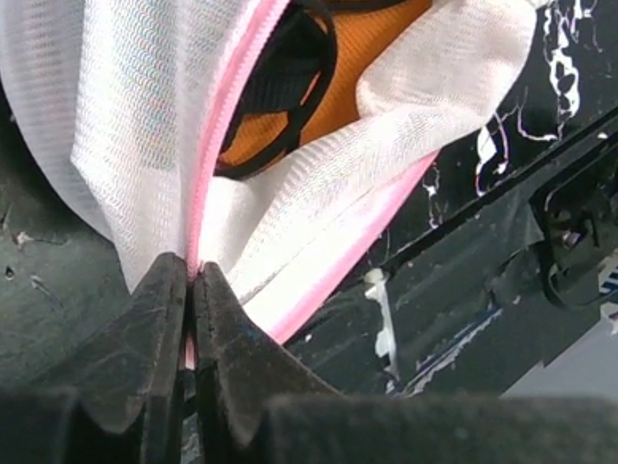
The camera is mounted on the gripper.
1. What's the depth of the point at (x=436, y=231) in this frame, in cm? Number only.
37.5
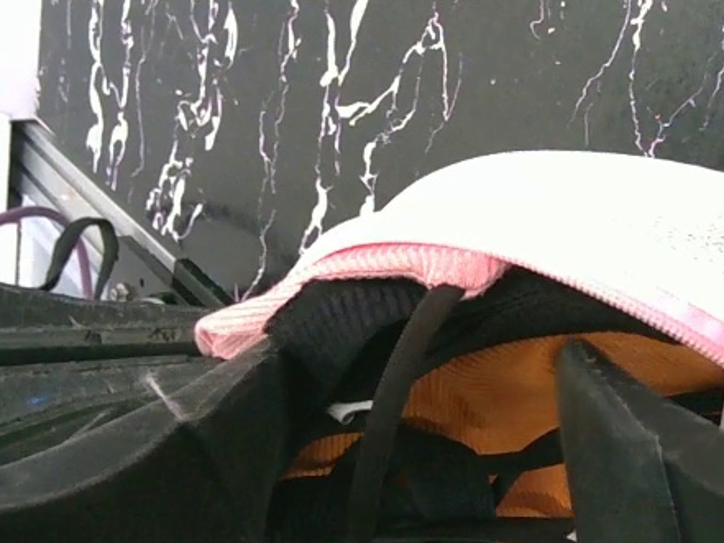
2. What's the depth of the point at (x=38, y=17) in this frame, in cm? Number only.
60.1
